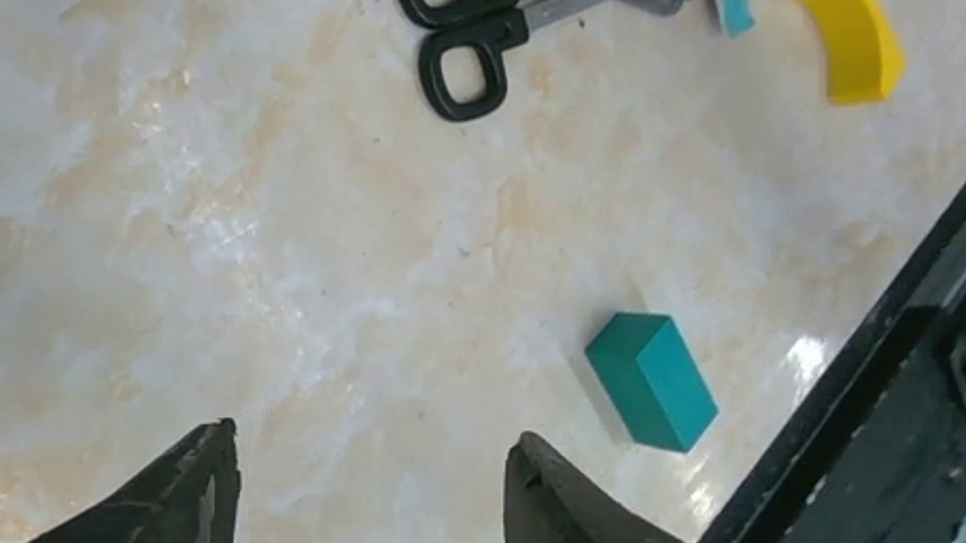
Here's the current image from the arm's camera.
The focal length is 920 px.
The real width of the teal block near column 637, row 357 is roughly 3 cm.
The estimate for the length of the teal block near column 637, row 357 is 6 cm.
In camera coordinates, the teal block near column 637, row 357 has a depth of 33 cm.
